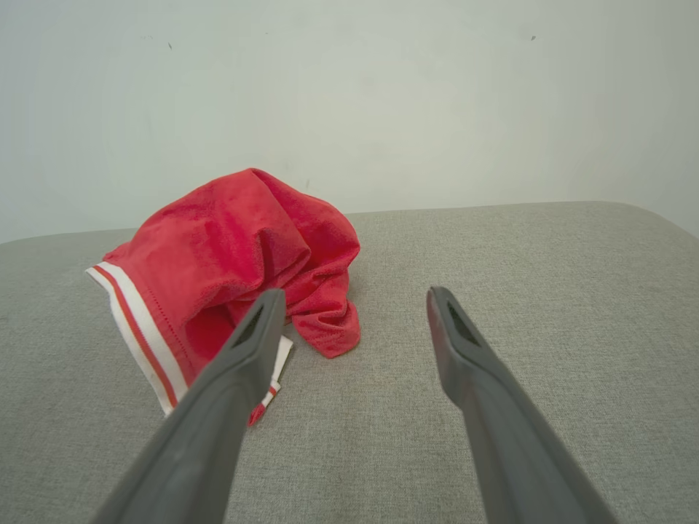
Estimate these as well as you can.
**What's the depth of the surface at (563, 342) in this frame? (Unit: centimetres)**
The depth is 24.7 centimetres.

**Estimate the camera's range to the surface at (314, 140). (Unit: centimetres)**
63.6 centimetres or so.

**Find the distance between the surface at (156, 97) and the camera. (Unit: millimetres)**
627 millimetres.

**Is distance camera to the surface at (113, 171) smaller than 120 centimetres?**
yes

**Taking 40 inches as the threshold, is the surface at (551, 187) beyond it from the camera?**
no

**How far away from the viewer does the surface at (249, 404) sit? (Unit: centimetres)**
I'd say 8.1 centimetres.

